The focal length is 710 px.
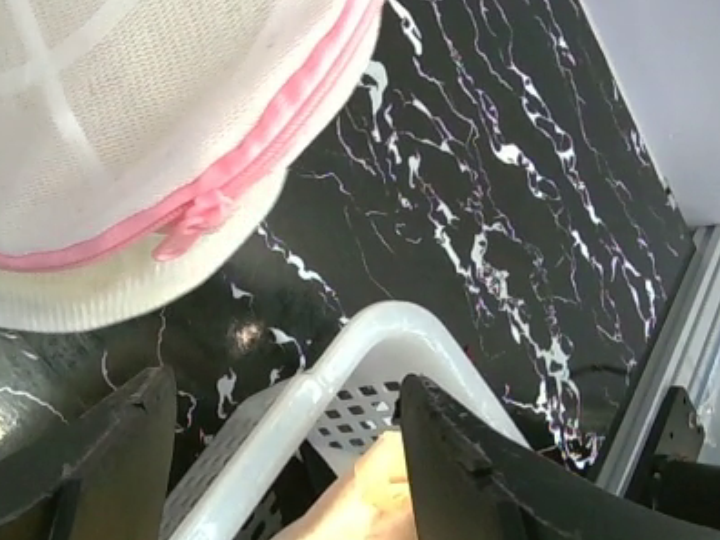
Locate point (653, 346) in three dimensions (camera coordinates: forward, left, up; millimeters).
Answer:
(654, -261, -69)

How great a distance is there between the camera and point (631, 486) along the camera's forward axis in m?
0.587

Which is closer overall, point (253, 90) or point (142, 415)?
point (142, 415)

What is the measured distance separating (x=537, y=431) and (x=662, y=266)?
248mm

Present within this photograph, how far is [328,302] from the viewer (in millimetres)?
388

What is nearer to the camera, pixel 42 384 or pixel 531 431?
pixel 42 384

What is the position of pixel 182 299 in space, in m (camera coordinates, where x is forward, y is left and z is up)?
(0.326, 0.083, -0.014)

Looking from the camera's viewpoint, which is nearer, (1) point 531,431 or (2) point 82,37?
(2) point 82,37

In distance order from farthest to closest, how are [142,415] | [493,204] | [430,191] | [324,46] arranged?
[493,204], [430,191], [324,46], [142,415]

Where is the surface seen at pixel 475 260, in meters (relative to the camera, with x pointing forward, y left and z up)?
(0.481, -0.076, 0.006)

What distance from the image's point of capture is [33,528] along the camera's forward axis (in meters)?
0.067

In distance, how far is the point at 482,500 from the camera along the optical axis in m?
0.089

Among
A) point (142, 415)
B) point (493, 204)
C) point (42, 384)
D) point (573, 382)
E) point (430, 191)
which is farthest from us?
point (573, 382)

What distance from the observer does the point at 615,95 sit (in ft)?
2.084

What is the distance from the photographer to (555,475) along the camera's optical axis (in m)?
0.093

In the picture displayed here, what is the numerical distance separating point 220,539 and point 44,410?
11.3 cm

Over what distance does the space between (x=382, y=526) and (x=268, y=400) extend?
8.9 cm

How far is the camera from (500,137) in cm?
51.3

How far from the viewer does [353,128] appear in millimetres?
414

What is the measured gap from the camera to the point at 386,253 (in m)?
0.424

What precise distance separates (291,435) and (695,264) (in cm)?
63.5

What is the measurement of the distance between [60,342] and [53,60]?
0.165 meters

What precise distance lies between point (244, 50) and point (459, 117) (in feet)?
1.173
